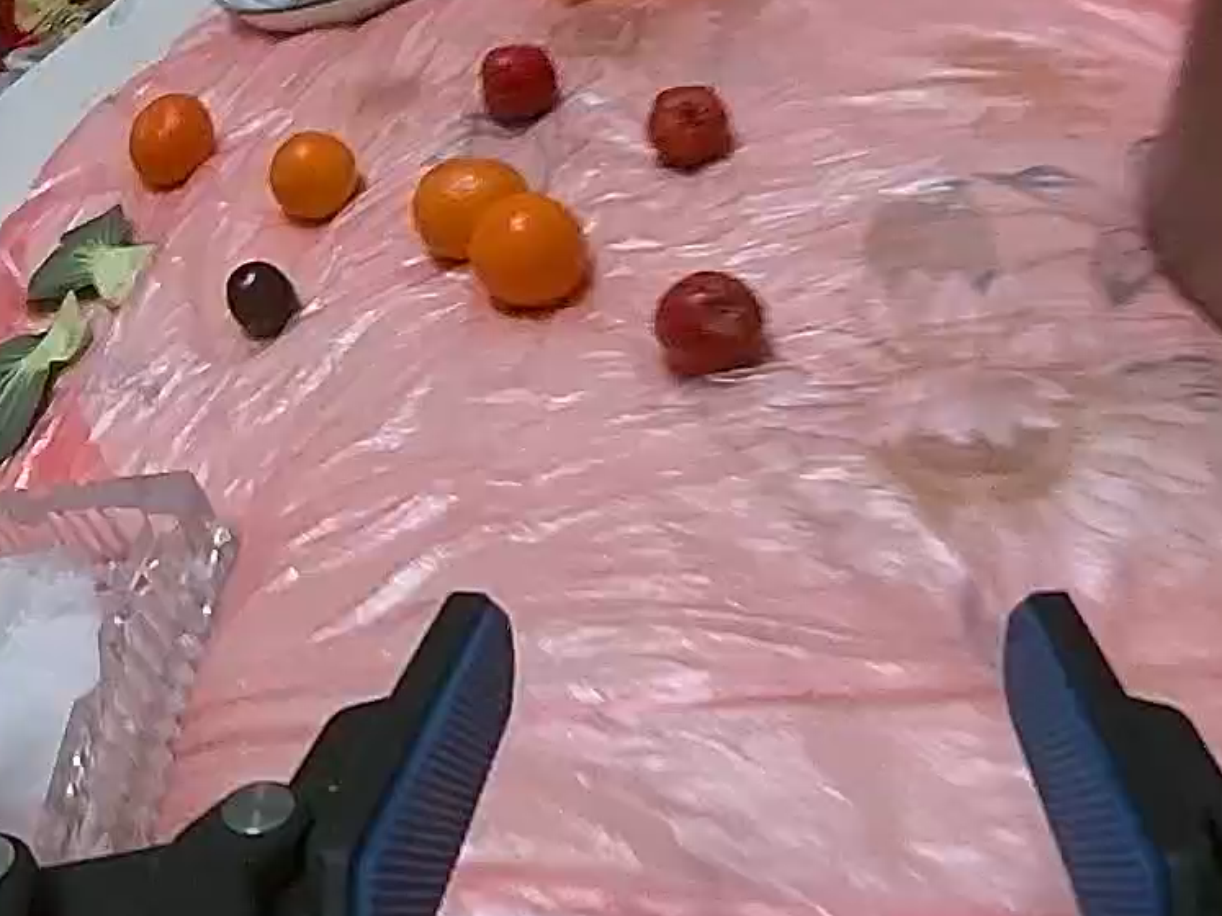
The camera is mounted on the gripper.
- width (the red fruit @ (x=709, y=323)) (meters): 0.032
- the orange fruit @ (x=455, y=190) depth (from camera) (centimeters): 35.0
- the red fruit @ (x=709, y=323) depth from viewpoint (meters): 0.291
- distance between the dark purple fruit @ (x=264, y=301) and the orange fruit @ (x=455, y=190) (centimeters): 8.2
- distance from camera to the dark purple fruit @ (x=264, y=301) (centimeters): 33.5
